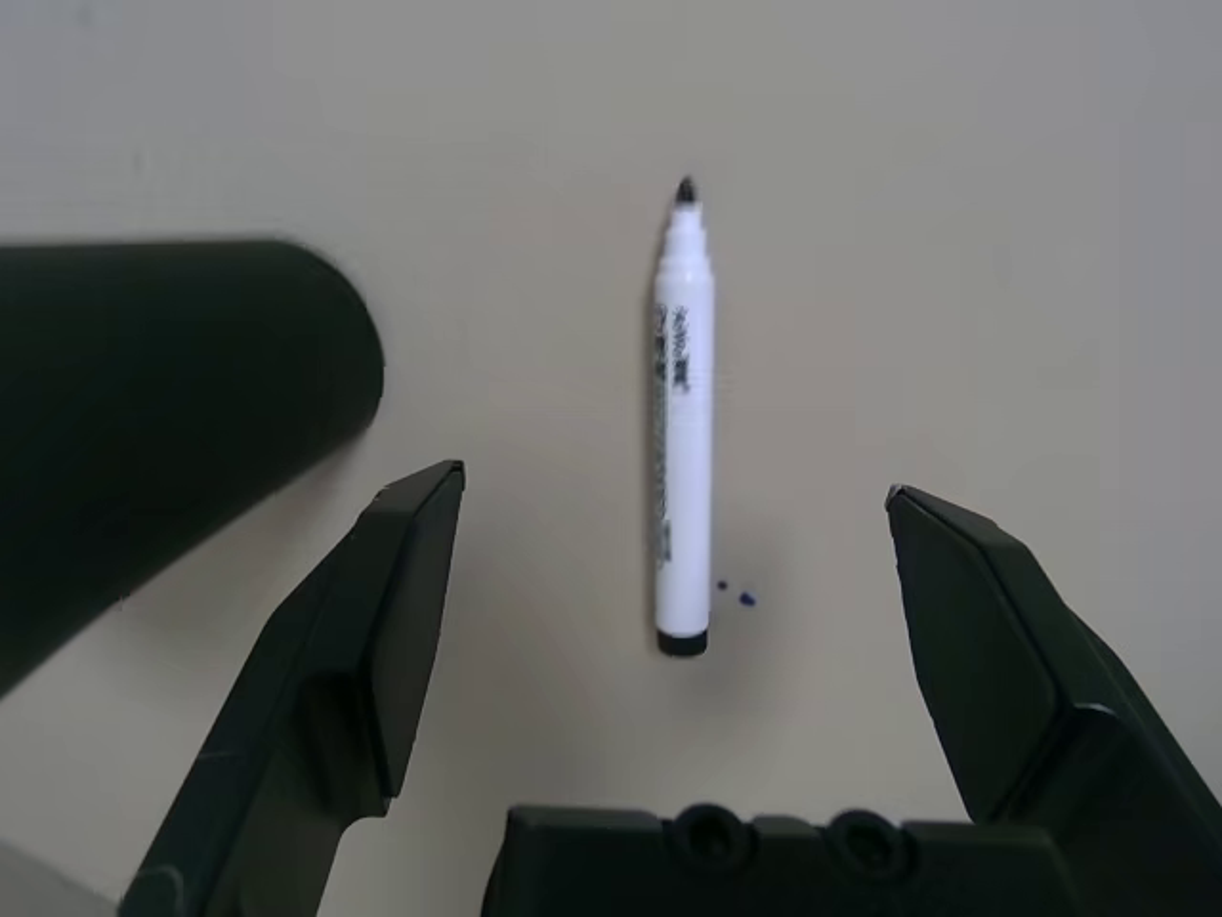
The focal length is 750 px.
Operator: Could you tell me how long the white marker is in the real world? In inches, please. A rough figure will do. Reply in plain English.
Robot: Probably 5 in.
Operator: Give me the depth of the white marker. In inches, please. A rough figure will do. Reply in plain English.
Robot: 7 in from the camera.
